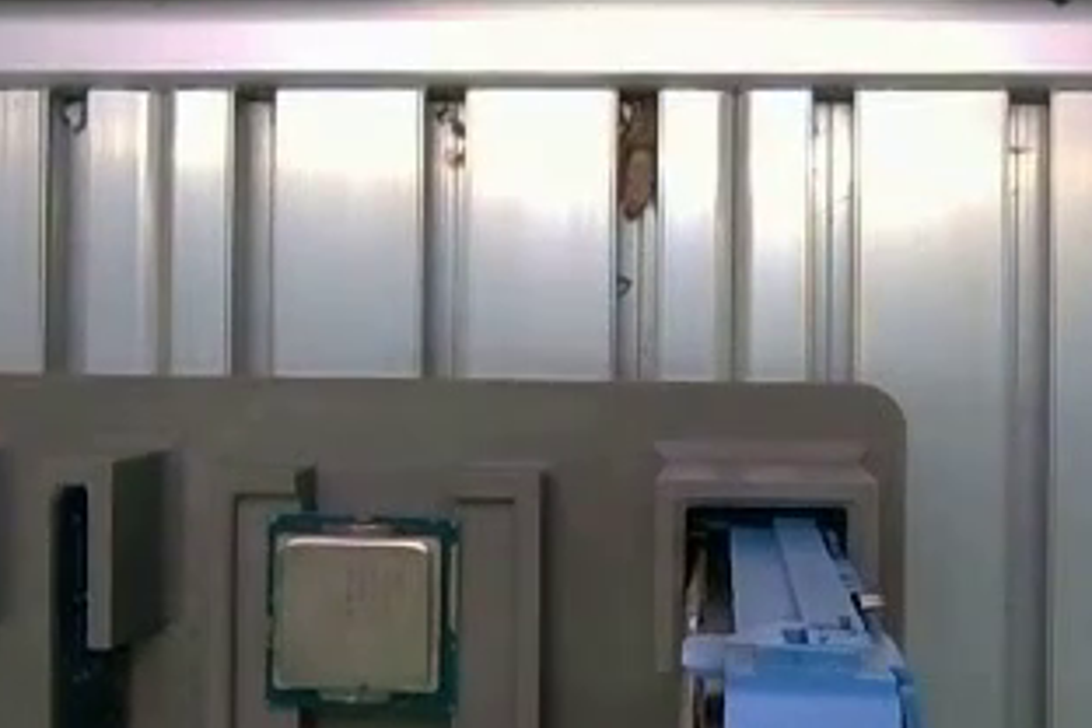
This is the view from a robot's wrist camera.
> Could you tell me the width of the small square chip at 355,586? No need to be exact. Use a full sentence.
Side to side, the width of the small square chip at 355,586 is about 3 cm.
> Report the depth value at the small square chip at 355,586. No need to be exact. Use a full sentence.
The estimated depth of the small square chip at 355,586 from the camera is 26 cm.
